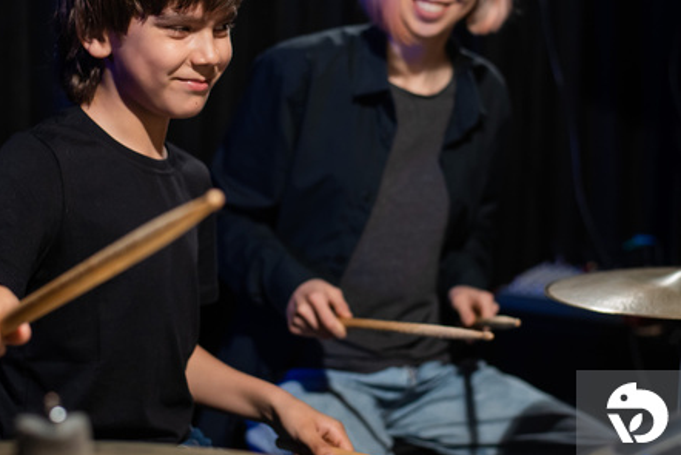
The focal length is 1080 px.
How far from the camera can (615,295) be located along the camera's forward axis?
60.1 inches

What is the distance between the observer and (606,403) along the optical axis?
210cm

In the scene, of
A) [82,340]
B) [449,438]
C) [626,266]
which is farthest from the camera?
[626,266]

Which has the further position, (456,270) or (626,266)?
(626,266)

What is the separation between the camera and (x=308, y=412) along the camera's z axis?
151cm

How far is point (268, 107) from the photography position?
6.66 feet

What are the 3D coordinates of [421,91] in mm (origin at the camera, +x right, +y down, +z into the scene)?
(161, -271, 2157)

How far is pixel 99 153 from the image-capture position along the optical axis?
1.38 meters

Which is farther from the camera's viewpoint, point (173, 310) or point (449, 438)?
point (449, 438)

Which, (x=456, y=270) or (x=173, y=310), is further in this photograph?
(x=456, y=270)

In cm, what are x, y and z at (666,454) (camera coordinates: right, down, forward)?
(26, 18, 86)

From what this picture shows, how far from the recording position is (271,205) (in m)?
2.06

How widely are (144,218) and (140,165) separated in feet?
0.24

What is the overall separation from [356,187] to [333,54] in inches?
10.3

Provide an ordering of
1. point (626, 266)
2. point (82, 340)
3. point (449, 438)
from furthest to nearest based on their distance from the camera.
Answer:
1. point (626, 266)
2. point (449, 438)
3. point (82, 340)

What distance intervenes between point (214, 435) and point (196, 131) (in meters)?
0.64

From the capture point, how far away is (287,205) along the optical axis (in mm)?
2083

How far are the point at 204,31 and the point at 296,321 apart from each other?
21.2 inches

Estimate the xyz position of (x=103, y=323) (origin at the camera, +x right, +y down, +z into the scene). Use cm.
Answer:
(-30, 12, 136)

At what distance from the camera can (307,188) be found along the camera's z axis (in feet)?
6.77

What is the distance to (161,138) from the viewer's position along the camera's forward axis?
1.49m

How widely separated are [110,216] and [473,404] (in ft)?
2.83

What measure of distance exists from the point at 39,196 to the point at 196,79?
0.26 metres
